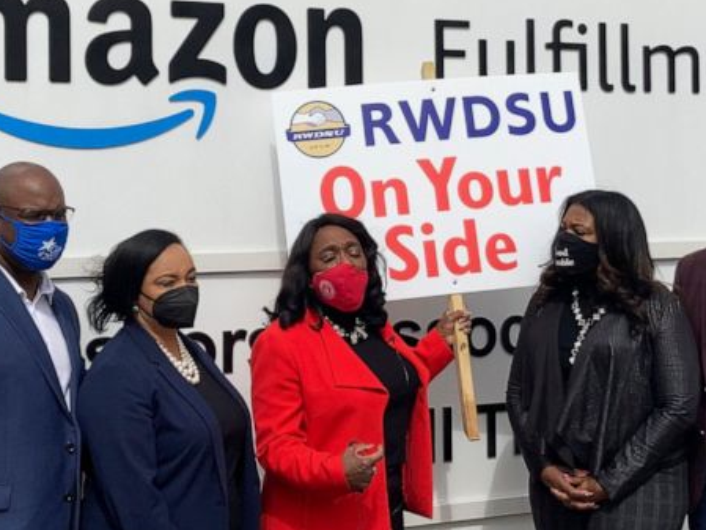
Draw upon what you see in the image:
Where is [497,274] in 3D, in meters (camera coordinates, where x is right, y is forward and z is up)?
(0.55, 5.24, -0.04)

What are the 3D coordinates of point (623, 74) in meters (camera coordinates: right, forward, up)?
(1.16, 5.90, 0.82)

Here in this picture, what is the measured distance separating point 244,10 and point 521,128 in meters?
1.14

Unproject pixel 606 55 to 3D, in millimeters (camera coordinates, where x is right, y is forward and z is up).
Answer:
(1076, 5859, 889)

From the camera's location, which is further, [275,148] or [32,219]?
[275,148]

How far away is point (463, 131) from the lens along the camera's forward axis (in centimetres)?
532

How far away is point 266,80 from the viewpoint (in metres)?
5.26

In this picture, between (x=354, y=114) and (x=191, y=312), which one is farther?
(x=354, y=114)

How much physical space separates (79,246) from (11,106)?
0.53 meters

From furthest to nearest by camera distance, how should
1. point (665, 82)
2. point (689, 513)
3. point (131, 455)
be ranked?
point (665, 82) > point (689, 513) > point (131, 455)

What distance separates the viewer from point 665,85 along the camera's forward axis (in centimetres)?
599

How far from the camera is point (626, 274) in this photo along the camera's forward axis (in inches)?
177

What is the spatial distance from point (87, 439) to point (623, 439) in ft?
5.52

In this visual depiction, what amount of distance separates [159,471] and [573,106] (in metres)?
2.34

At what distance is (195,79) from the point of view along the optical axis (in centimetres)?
513

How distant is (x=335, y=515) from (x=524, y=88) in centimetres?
189

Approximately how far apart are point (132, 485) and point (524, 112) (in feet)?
7.46

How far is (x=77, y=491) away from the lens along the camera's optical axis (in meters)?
4.08

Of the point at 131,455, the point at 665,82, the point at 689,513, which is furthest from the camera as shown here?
the point at 665,82

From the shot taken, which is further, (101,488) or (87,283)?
(87,283)

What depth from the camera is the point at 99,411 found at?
3.99 meters

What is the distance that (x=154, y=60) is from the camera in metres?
5.06

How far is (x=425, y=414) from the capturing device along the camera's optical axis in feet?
16.0
